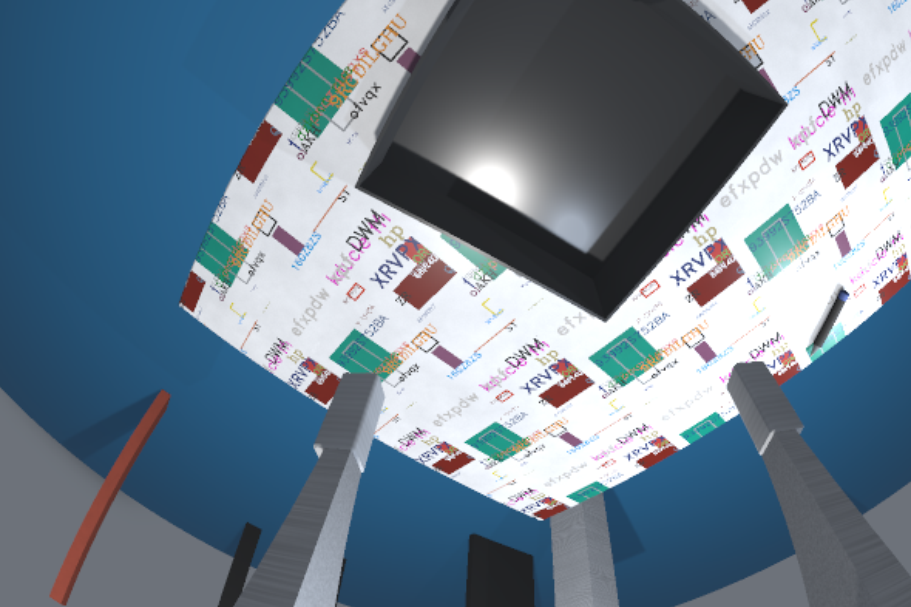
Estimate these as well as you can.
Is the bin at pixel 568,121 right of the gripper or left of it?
Right.
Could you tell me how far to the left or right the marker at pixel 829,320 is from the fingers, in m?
0.336 meters right.
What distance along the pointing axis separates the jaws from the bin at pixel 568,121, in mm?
Around 238 millimeters.
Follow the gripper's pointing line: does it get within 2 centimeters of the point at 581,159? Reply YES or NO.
NO.
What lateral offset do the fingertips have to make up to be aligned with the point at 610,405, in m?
0.100 meters right.
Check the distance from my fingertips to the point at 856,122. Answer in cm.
Around 38.2 centimeters.
